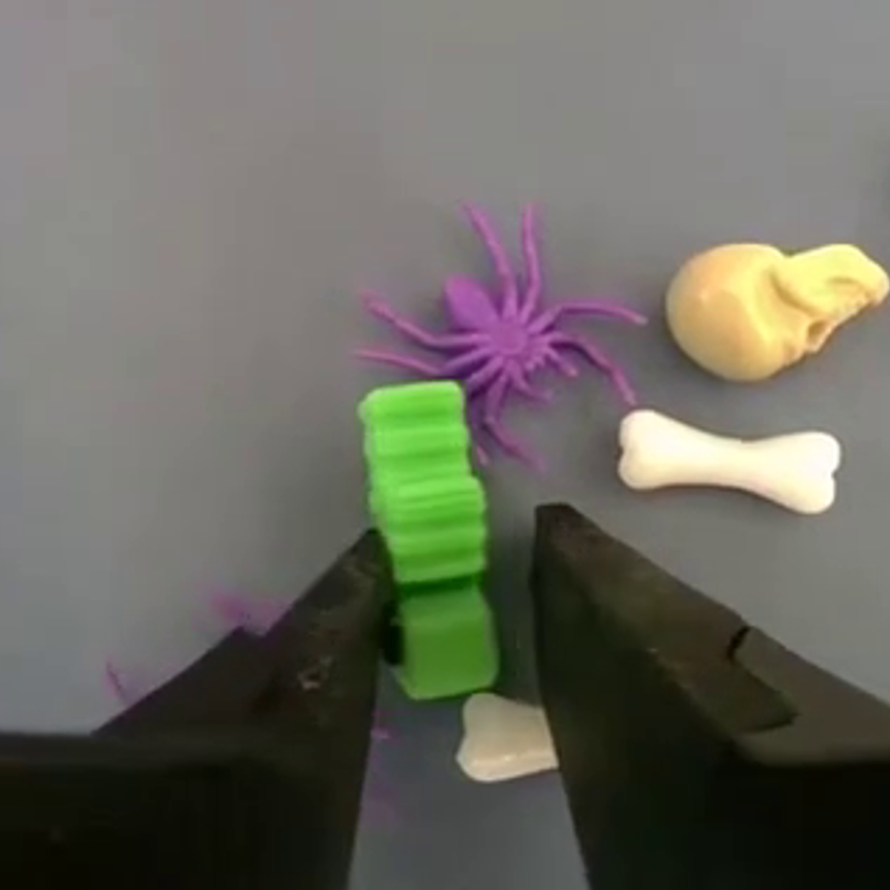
[request] Looking at this photo's reflection in a mirror, which side of the picture is the bone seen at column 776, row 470 on, right or left?
[reply] left
[request] Is the skull closer to the image's right edge than to its left edge?
[reply] yes
[request] Suppose the gripper picks items starting from the bottom of the frame and working up. Which of the skull or the bone does it pick first?
[reply] the bone
[request] Bucketing x into two bins where bin 0 is the left half, which does the bone fall in, column 0 or column 1?
[reply] column 1
[request] Rotating the image by a half turn, which half holds the skull, right or left?
[reply] left
[request] Compared with the bone, does the skull have more room between it and the photo's bottom edge?
[reply] yes
